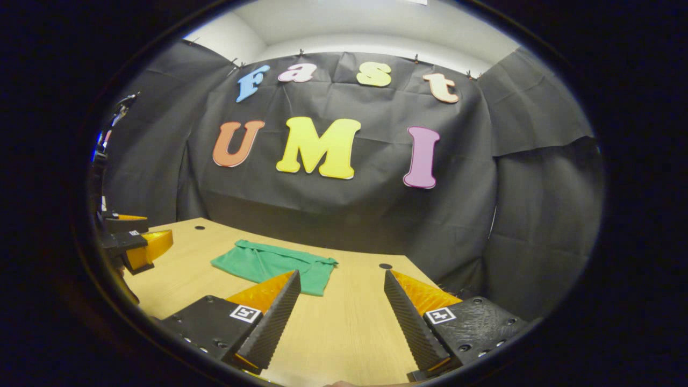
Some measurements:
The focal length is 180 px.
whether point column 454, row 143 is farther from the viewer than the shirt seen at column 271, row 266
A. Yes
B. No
A.
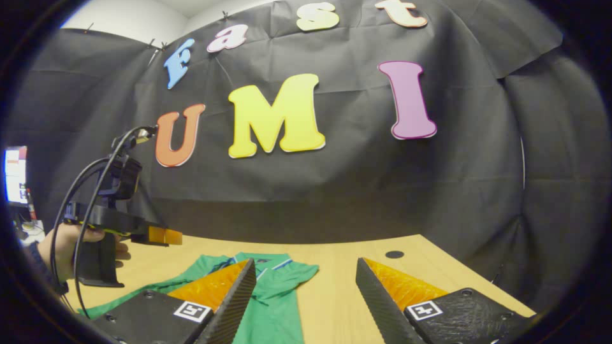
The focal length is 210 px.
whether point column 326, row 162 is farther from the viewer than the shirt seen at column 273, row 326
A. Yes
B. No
A.
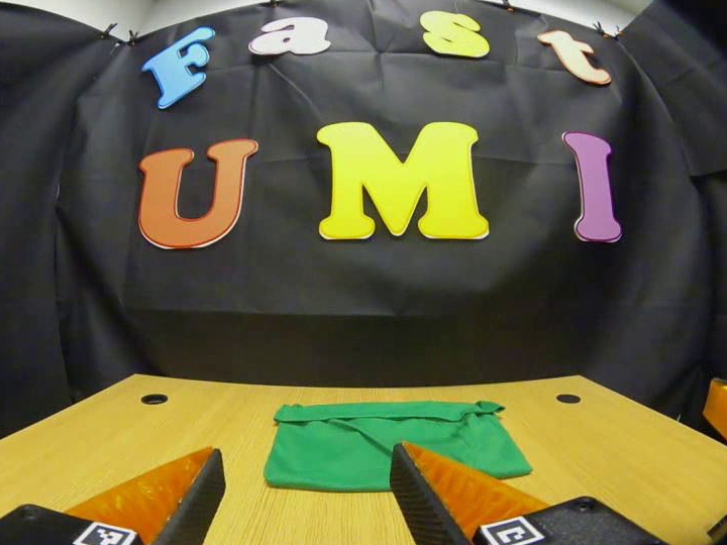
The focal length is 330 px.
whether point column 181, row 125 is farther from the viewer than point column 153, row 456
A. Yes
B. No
A.
